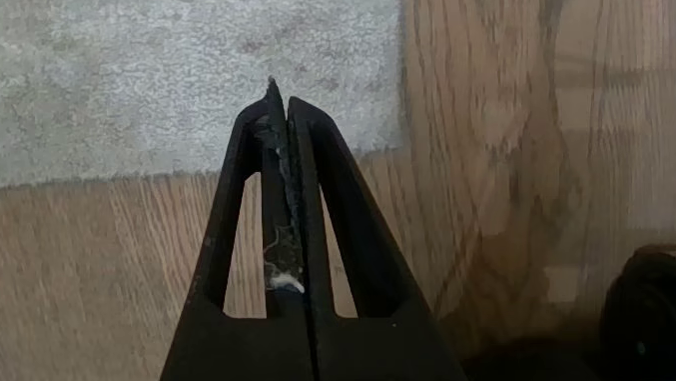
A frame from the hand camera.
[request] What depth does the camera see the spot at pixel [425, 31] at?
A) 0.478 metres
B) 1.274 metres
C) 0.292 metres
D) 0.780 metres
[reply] A)
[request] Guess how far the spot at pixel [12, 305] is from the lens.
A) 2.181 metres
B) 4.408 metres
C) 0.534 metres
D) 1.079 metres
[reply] C)
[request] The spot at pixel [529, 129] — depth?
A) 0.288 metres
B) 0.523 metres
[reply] B)
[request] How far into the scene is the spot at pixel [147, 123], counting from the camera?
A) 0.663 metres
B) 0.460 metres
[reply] B)
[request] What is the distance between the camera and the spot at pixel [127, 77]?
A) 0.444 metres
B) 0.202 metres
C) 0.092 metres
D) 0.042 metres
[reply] A)
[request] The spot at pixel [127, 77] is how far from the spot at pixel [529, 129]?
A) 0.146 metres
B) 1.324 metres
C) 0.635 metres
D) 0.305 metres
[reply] D)
